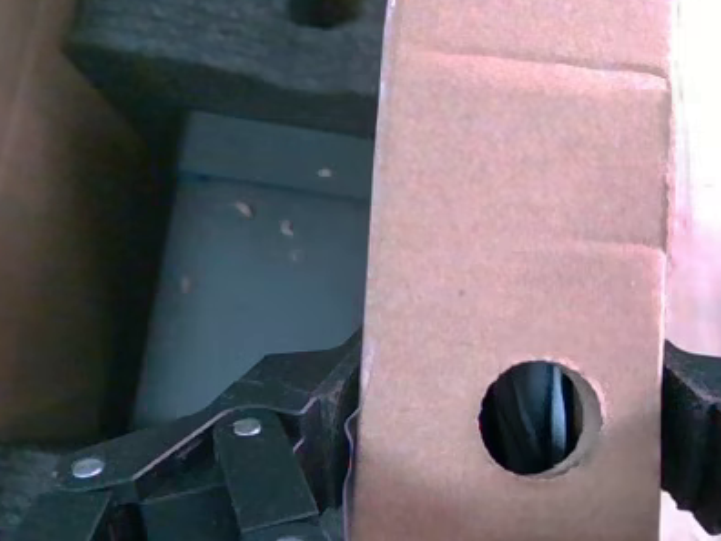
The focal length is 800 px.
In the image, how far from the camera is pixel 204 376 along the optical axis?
1.705ft

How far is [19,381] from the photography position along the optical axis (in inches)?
18.05

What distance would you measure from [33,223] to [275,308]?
14.8cm

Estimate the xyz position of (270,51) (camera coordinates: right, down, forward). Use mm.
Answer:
(-49, -123, 463)

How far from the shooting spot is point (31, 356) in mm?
469

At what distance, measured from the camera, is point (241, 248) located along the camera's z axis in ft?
1.731

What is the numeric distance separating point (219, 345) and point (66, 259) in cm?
10.3

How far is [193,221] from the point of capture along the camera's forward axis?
1.747ft

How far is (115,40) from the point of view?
46.4cm

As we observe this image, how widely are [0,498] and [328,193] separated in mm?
252

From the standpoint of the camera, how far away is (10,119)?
43.3cm

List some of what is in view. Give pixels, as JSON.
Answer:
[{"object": "box", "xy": [521, 274]}]

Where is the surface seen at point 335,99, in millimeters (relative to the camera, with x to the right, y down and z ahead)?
(-13, -99, 470)

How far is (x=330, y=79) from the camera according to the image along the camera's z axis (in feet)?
1.516

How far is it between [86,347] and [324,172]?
7.25 inches
